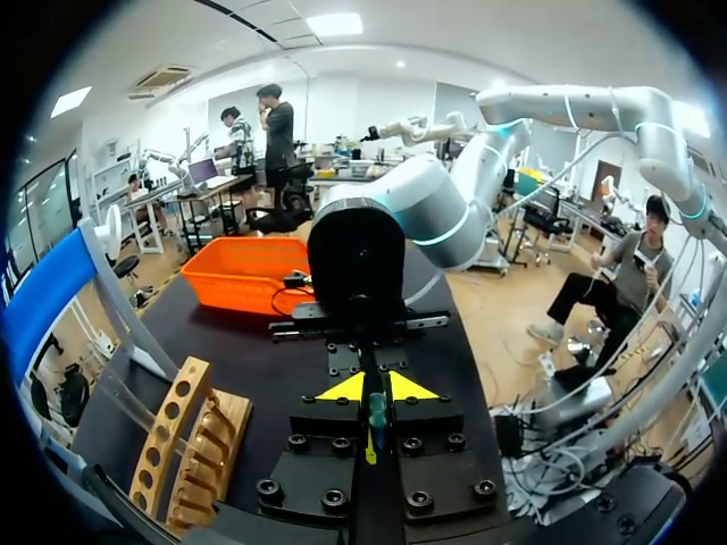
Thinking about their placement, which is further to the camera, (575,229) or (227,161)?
(227,161)

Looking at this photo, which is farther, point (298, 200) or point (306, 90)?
point (306, 90)

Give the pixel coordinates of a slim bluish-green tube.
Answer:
[375,424]

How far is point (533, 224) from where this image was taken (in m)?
2.343

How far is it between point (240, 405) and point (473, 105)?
5631 mm

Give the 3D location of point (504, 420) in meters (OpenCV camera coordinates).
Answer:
(0.569, 0.600, 0.824)

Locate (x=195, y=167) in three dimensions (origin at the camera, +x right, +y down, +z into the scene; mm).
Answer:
(-1613, -1051, 1531)

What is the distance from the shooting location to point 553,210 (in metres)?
1.957

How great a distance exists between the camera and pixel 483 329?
59.15 inches

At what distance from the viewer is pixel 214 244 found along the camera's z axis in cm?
45.4

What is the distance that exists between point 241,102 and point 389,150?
3646 mm

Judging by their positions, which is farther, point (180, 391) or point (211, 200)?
point (211, 200)

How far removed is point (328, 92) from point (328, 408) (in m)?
5.325

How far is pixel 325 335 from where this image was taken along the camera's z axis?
0.169 m

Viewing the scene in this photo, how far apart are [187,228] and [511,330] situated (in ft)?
10.169

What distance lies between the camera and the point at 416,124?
2089mm

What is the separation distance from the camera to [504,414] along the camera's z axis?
0.857 meters

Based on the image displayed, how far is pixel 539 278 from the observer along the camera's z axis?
6.991ft
